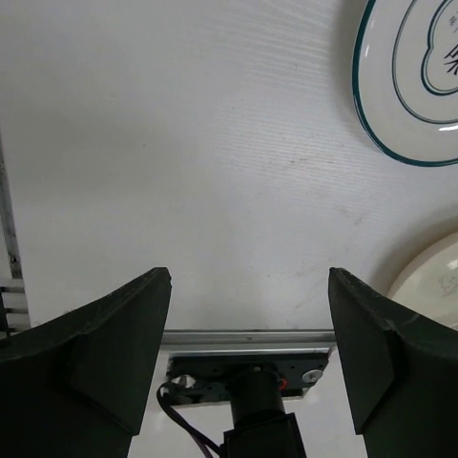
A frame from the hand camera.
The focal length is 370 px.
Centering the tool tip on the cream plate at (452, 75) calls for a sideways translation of 144 mm right.
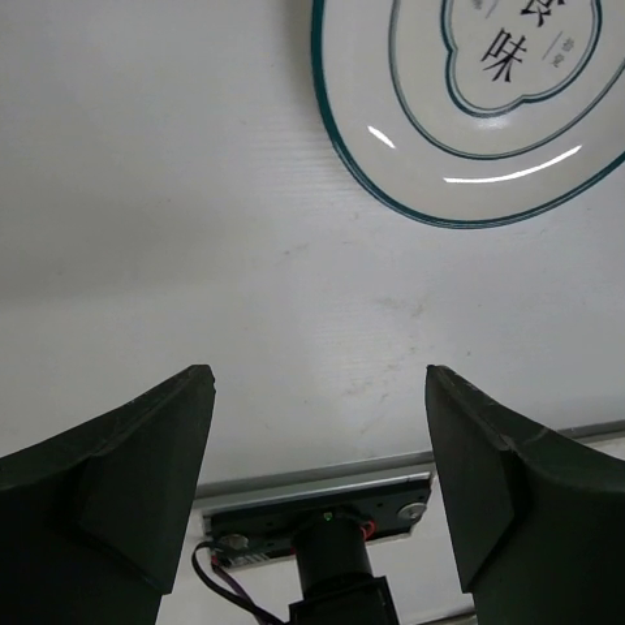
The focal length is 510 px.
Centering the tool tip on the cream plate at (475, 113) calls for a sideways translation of 70 mm right.
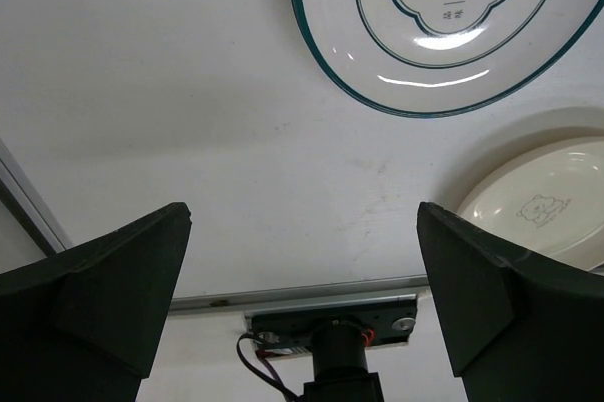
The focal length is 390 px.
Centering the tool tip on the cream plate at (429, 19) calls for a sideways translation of 77 mm right.
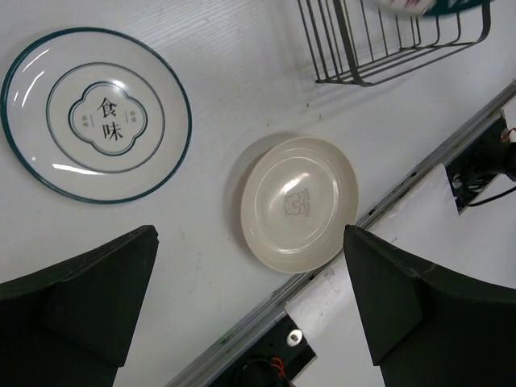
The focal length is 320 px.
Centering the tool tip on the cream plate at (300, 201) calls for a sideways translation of 66 mm right.
